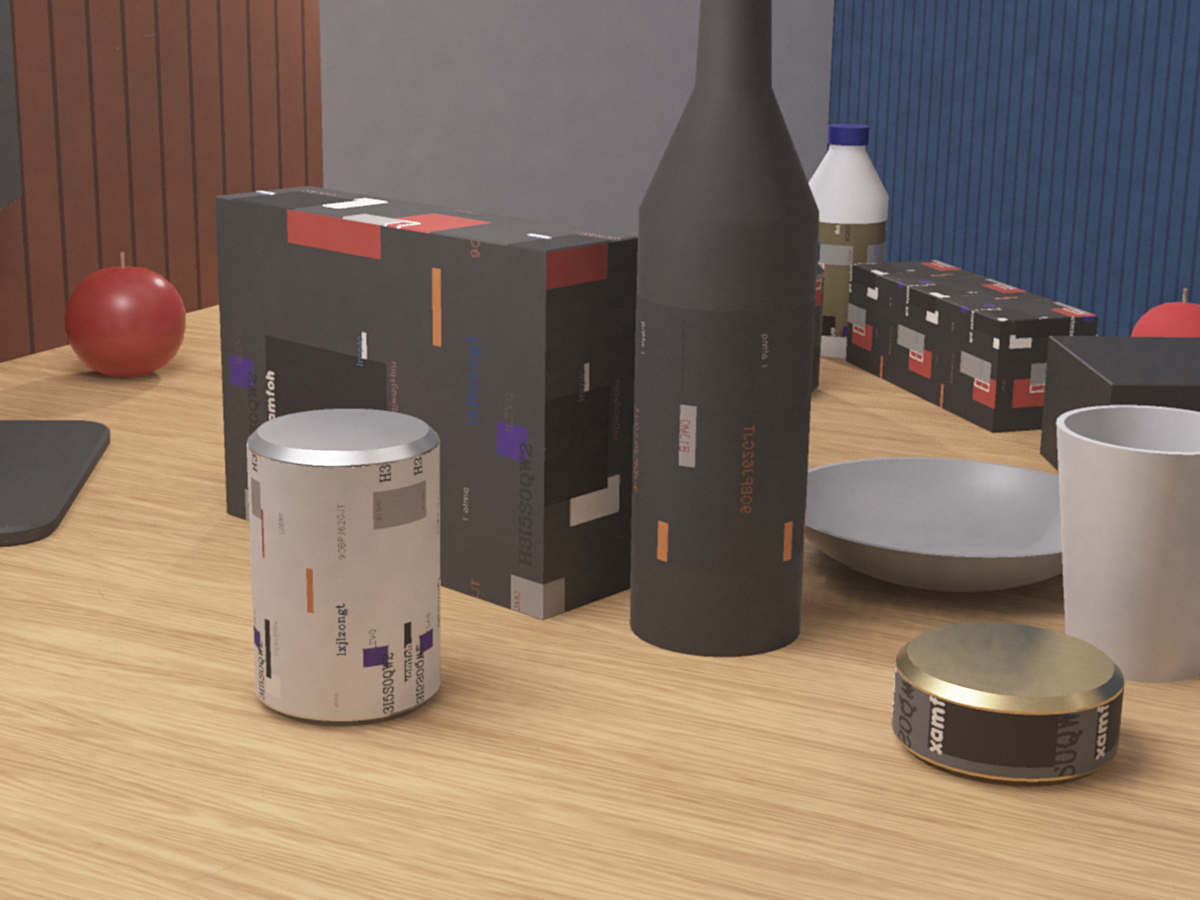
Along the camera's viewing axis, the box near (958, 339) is 1.221 metres out.
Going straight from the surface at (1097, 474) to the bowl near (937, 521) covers 0.216 metres.
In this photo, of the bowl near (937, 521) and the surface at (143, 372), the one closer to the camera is the bowl near (937, 521).
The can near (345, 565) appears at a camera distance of 0.715 metres.
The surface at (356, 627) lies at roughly 0.722 metres from the camera.
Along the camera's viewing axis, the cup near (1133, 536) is 0.772 metres out.
